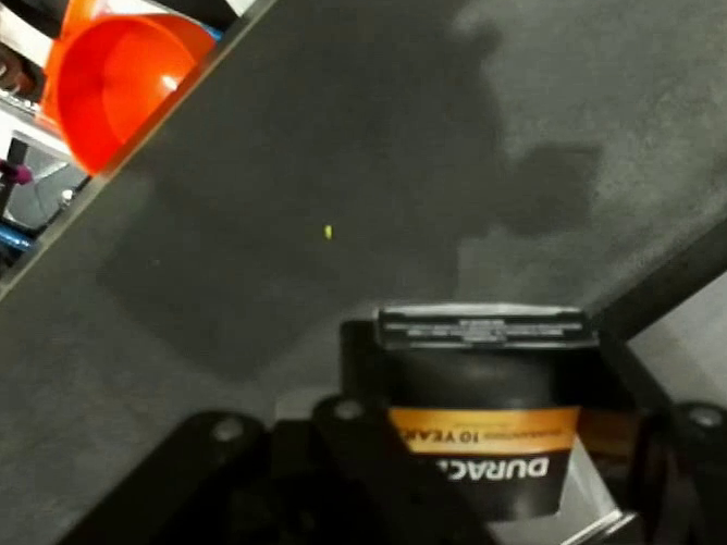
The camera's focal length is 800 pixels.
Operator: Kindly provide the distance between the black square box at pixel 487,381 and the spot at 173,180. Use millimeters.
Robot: 151 mm.
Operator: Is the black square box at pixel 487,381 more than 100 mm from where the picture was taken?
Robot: Yes.
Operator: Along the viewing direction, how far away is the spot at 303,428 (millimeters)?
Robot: 128 mm.
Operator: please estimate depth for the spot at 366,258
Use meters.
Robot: 0.280 m.
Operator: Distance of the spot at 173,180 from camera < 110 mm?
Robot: No.
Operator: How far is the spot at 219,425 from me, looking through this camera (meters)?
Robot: 0.116 m.
